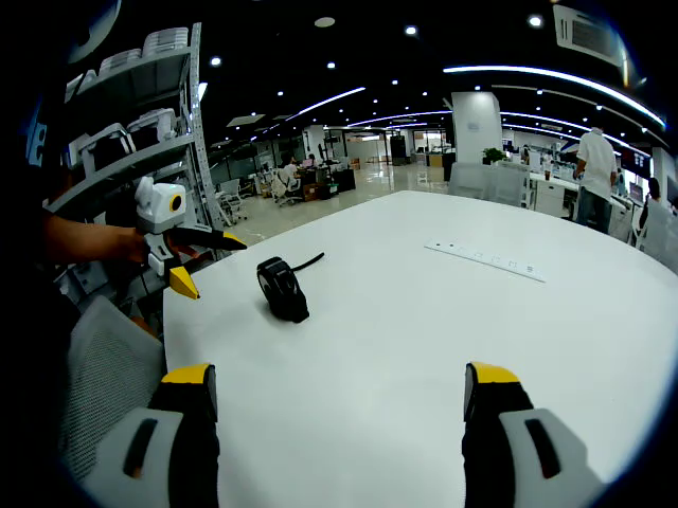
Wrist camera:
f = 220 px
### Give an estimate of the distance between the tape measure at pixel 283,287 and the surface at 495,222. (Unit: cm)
approximately 66.1 centimeters

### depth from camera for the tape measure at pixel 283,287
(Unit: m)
approximately 0.321 meters

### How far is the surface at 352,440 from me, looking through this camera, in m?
approximately 0.163 meters

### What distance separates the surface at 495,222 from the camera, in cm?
approximately 59.7 centimeters

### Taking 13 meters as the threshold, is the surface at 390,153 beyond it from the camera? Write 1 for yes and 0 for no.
0

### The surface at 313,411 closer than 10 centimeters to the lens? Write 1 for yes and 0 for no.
0

